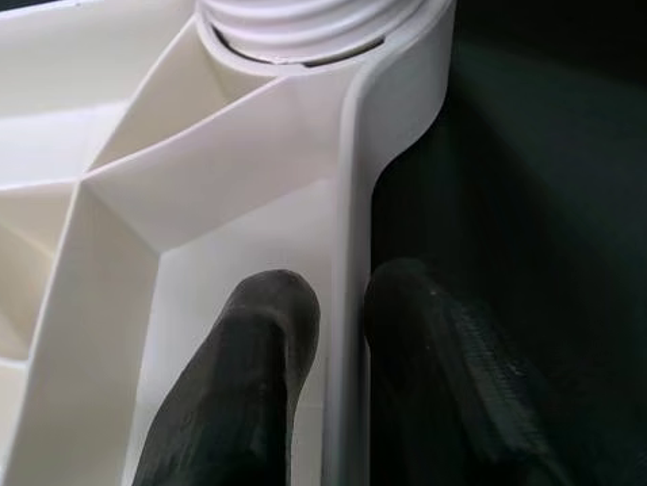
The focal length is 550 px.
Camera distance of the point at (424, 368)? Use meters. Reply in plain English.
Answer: It's 0.070 metres away.
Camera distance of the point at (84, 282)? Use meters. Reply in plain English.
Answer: It's 0.106 metres away.
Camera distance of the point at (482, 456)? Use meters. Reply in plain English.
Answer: It's 0.056 metres away.
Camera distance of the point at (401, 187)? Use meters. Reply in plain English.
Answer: It's 0.120 metres away.
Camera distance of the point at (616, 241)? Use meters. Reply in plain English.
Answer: It's 0.105 metres away.
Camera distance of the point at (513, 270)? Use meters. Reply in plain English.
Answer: It's 0.103 metres away.
